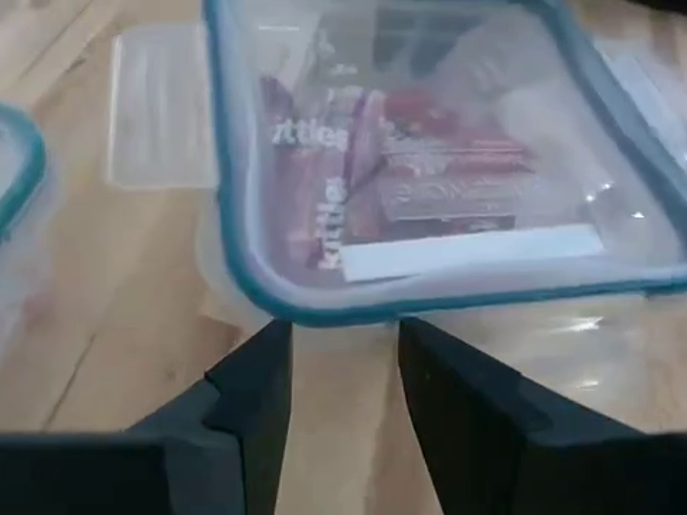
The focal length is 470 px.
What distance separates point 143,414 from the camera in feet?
0.57

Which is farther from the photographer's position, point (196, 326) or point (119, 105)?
point (119, 105)

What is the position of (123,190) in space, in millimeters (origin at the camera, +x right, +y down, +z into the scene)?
(-111, -34, 225)

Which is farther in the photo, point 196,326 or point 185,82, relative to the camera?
point 185,82

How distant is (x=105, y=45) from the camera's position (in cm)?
27.9

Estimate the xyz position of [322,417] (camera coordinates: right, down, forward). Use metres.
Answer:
(-0.009, 0.065, 0.187)

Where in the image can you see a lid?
[448, 158]

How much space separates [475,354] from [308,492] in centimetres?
11.6

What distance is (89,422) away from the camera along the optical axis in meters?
0.17

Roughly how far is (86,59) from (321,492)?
10.81 inches

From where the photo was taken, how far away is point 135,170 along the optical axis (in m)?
0.23

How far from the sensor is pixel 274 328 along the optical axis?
0.10 m

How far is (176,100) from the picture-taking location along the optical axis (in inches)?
10.41

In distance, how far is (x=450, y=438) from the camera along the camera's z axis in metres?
0.08

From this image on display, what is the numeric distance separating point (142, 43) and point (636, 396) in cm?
33.5

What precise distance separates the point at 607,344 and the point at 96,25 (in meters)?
0.35

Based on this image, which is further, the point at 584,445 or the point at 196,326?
the point at 196,326

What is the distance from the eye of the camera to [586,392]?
0.21 m
